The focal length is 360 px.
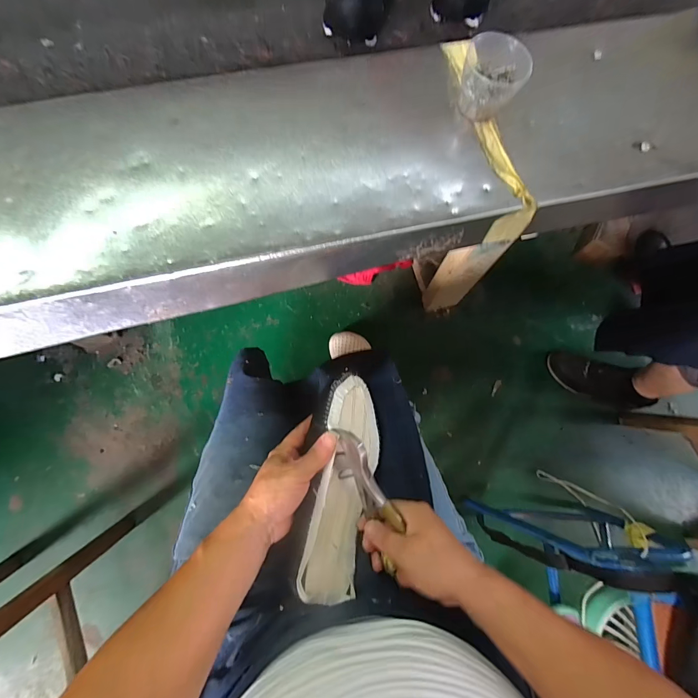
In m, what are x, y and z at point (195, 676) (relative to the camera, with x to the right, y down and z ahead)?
(-0.124, 0.264, 0.290)

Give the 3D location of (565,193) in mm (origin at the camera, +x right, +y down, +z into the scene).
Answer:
(218, -156, 361)

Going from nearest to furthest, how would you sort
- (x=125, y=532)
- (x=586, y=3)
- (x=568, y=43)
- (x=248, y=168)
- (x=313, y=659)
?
(x=313, y=659) → (x=248, y=168) → (x=568, y=43) → (x=586, y=3) → (x=125, y=532)

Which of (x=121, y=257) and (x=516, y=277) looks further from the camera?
(x=516, y=277)

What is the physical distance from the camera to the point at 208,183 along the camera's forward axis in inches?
13.95

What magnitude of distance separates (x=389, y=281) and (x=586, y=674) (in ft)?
3.046

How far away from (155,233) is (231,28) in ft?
1.053

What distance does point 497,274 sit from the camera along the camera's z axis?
1076 millimetres

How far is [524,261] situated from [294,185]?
0.951m

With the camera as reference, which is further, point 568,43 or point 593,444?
point 593,444

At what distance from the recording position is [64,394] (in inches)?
38.61

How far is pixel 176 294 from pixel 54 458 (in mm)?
901

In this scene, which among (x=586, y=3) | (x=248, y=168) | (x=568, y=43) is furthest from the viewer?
(x=586, y=3)

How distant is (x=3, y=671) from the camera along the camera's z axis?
0.808 m

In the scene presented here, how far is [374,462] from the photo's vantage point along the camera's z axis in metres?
0.435

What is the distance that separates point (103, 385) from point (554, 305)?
51.95 inches

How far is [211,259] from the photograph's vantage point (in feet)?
1.090

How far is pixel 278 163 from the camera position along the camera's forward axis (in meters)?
0.363

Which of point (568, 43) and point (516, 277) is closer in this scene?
point (568, 43)

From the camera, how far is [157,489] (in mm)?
924

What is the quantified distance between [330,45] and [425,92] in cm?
16.7

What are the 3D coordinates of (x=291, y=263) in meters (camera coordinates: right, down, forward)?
(-0.055, -0.081, 0.342)

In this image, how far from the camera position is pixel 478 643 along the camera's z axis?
34.4cm
